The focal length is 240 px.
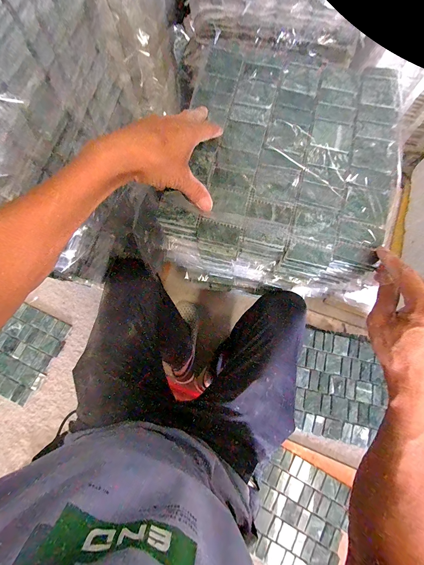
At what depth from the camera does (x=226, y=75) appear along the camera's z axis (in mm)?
364

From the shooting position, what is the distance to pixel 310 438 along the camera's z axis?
78.3 cm

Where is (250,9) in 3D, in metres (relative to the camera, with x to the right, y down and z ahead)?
(0.064, -0.456, 0.404)

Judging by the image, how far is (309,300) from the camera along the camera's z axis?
0.903 meters

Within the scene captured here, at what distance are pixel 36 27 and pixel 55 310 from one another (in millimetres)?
856

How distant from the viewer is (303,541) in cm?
71.0

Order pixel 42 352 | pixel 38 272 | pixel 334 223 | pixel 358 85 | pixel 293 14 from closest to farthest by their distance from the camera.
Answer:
pixel 38 272 < pixel 334 223 < pixel 358 85 < pixel 293 14 < pixel 42 352

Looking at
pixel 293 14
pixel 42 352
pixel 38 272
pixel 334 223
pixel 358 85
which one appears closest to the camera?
pixel 38 272

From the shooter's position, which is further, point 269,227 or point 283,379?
point 283,379

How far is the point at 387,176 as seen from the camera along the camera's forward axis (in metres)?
0.322

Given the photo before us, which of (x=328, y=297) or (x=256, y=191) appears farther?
(x=328, y=297)

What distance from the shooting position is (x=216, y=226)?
1.021 ft

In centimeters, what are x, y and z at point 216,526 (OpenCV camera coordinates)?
(0.4, 23.4, 23.2)

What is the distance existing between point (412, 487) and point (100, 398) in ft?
1.531

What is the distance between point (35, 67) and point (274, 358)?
1.636 feet

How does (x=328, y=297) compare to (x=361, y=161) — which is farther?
(x=328, y=297)

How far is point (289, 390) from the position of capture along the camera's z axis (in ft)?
1.446

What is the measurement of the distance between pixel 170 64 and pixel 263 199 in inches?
18.59

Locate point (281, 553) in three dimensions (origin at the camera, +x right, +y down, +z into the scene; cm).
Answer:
(20.4, 79.3, 70.7)

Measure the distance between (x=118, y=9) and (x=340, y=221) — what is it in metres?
0.488

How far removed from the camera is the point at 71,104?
0.953 ft

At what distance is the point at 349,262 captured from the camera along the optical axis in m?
0.305

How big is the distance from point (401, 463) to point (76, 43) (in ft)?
1.914
